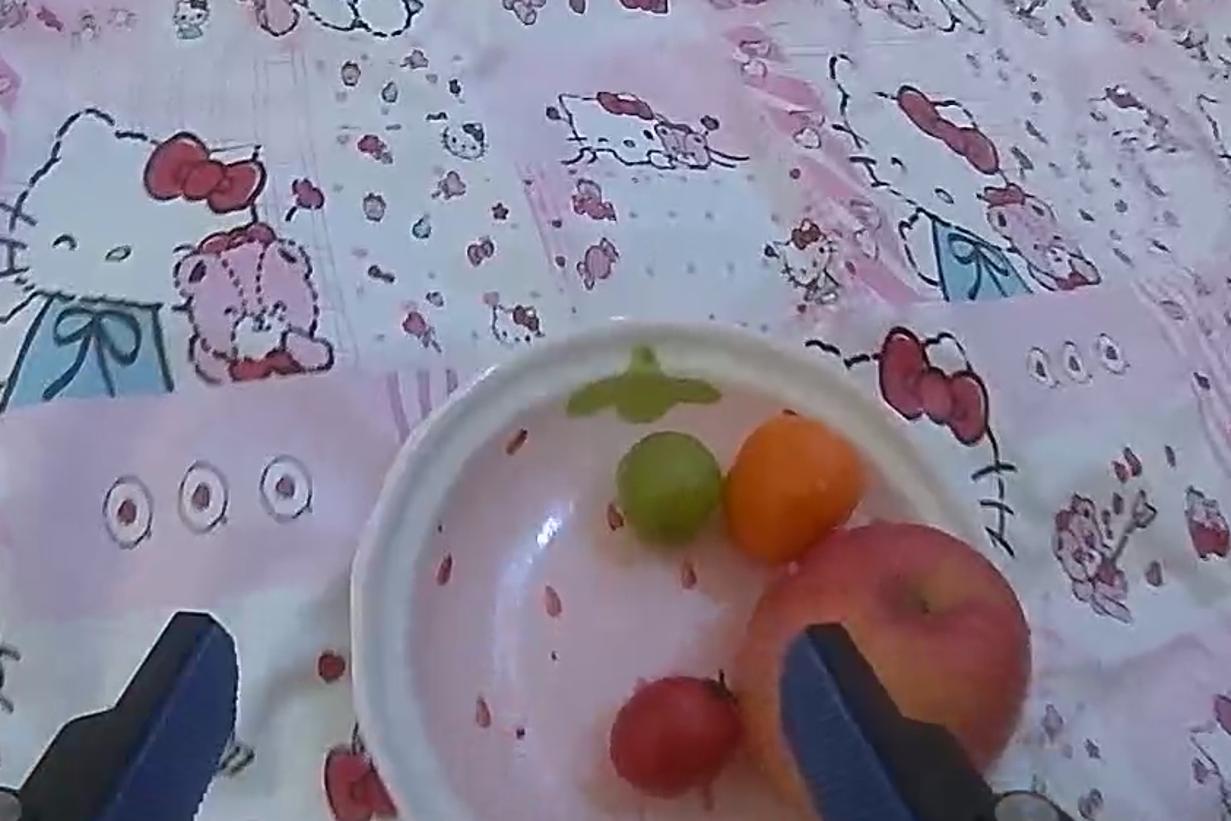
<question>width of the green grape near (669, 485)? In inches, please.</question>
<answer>1.2</answer>
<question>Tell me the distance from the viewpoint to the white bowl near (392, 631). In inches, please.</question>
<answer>8.7</answer>
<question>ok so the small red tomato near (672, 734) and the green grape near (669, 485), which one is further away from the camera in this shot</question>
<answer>green grape</answer>
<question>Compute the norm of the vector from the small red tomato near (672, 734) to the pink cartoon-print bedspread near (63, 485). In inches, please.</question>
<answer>6.8</answer>
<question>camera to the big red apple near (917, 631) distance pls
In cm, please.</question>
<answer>18.8</answer>
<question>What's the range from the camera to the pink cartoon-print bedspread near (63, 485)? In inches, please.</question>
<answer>8.8</answer>
